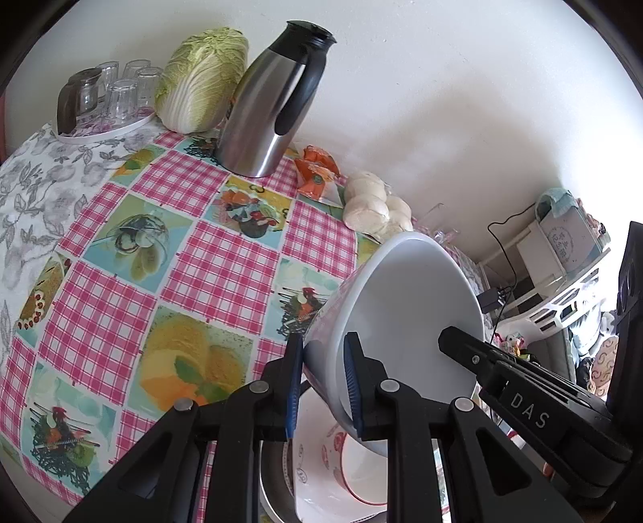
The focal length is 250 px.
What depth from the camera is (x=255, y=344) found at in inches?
10.35

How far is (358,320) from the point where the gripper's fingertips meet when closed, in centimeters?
4.7

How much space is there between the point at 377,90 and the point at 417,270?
1.572ft

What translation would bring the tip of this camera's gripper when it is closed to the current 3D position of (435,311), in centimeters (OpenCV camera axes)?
(7.8, -1.1, 2.2)

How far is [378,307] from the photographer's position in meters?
0.168

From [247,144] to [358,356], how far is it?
1.211ft

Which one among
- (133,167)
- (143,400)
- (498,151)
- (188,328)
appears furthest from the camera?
(498,151)

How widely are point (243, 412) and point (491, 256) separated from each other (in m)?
0.958

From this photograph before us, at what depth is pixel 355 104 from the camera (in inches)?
17.48

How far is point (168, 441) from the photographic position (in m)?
0.050

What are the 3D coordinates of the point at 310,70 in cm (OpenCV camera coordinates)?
(-1.2, -24.6, 21.8)

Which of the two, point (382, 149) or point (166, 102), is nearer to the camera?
point (166, 102)

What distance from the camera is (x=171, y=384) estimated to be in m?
0.194

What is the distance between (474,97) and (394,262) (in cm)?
55.5

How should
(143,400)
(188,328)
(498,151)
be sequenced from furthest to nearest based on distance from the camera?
1. (498,151)
2. (188,328)
3. (143,400)

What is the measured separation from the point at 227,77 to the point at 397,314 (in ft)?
1.355

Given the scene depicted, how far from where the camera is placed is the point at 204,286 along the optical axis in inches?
10.38

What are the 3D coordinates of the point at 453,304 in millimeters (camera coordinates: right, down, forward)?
(87, 18, 145)

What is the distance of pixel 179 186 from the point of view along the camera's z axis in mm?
302

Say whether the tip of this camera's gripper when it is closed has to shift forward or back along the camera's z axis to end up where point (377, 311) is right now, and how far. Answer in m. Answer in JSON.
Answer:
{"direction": "forward", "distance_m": 0.038}

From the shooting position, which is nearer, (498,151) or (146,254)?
(146,254)

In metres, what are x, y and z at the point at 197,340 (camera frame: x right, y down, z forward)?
(-0.129, 0.067, 0.230)

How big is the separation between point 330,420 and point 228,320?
0.509ft

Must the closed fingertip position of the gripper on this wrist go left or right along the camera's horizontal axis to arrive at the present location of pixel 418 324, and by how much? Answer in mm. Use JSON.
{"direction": "right", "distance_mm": 69}

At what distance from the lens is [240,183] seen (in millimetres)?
376

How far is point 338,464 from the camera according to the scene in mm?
163

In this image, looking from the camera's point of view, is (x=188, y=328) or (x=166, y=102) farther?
(x=166, y=102)
